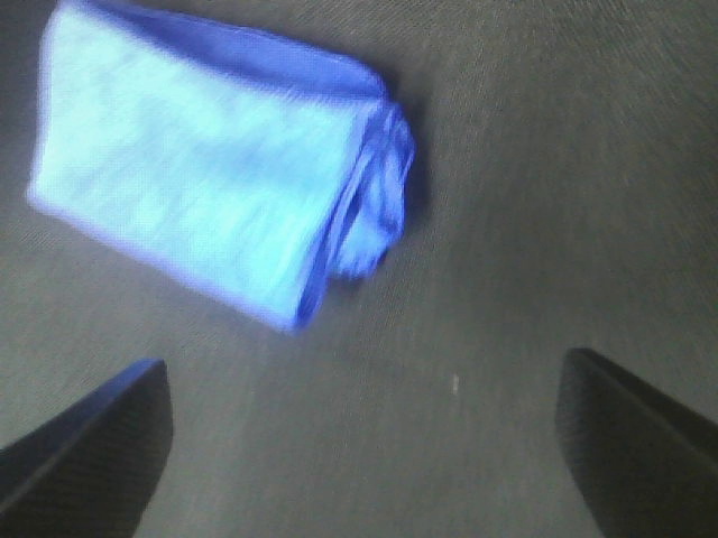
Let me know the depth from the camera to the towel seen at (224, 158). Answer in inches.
About 9.5 inches from the camera.
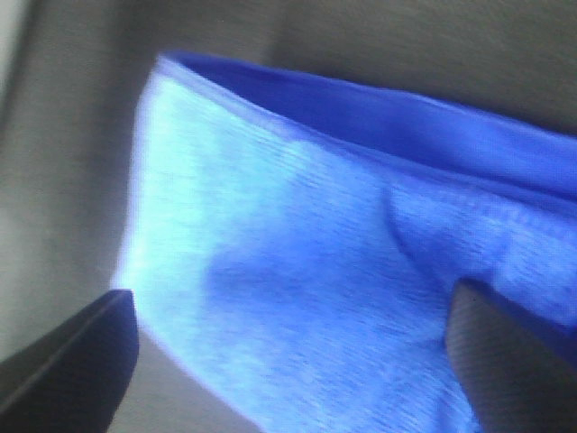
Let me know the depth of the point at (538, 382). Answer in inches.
About 3.3 inches from the camera.
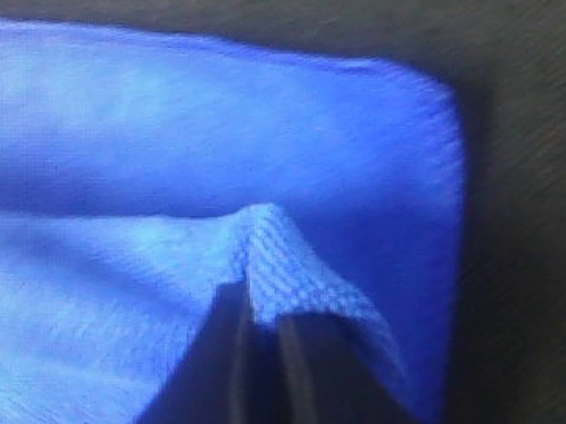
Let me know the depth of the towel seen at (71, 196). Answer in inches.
About 7.6 inches from the camera.
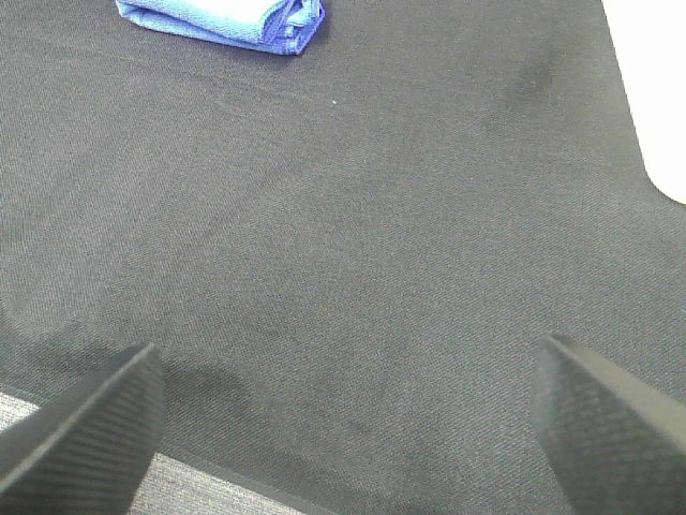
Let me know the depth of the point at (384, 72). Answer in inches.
About 18.7 inches from the camera.
